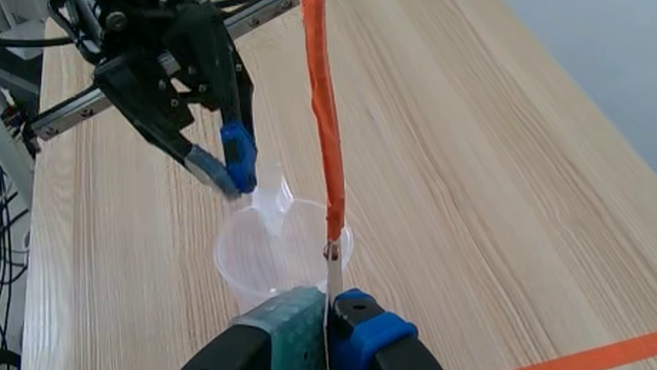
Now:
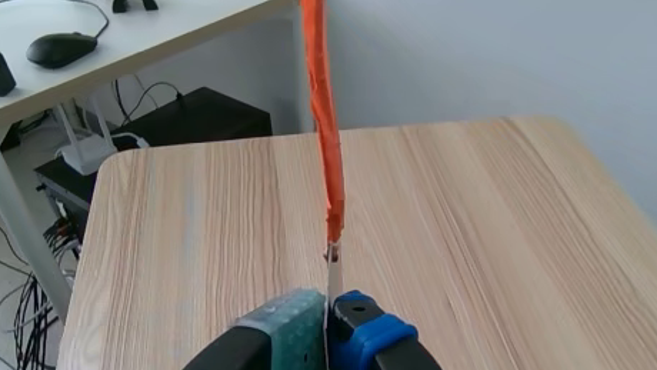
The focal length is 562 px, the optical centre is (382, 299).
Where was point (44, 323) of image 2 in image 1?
[6, 216]
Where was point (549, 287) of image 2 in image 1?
[454, 100]
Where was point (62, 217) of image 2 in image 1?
[10, 106]
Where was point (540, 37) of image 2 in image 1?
out of view
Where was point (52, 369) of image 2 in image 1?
[19, 260]
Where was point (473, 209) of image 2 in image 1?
[392, 44]
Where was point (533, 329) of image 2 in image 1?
[440, 130]
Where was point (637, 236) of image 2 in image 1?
[533, 60]
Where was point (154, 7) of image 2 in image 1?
out of view
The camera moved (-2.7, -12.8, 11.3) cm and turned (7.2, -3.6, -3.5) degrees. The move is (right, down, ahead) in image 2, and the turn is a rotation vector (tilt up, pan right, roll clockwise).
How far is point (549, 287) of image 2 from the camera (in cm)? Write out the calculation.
Match in image 1: (454, 100)
Lens distortion: small
Corrected for the turn = (454, 100) rotated by (-7.2, 3.6, 3.5) degrees = (497, 180)
Shift in y = 180 - 287 = -107 px
Pixels from centre = 180 - 299 = -119 px
Depth = (focal length · move down - pixels from centre · move ahead) / shift = (562 · (-12.8) - (-119) · 11.3) / (-107) = (-7193.6 - (-1344.7)) / (-107) = -5848.9 / (-107) = 54.7 cm
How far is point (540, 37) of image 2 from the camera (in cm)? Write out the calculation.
Match in image 1: out of view, so can't triangulate
Estimated depth ≈ 90.7 cm
